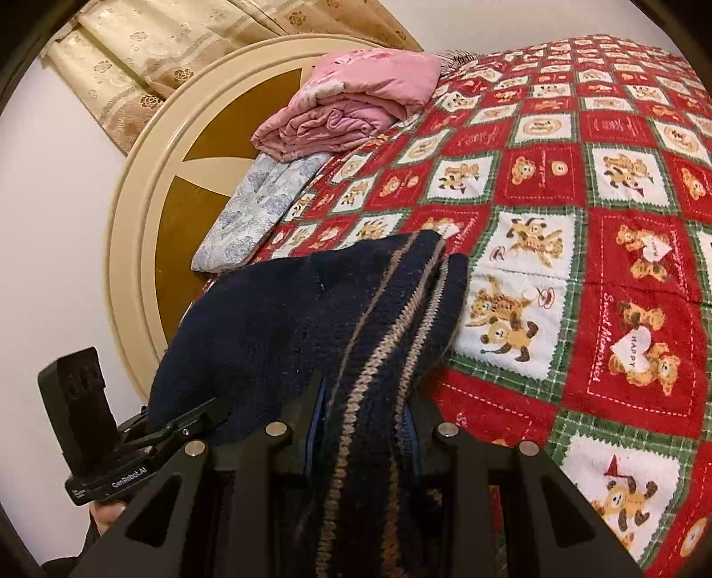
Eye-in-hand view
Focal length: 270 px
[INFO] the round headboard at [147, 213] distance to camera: 23 inches
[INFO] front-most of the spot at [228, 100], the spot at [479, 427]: the spot at [479, 427]
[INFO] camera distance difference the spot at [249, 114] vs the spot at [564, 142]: 20 inches
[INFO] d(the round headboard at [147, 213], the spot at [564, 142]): 37 inches
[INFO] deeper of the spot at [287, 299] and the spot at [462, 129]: the spot at [462, 129]
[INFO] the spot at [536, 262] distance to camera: 6 inches
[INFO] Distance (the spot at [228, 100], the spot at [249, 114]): 4 inches
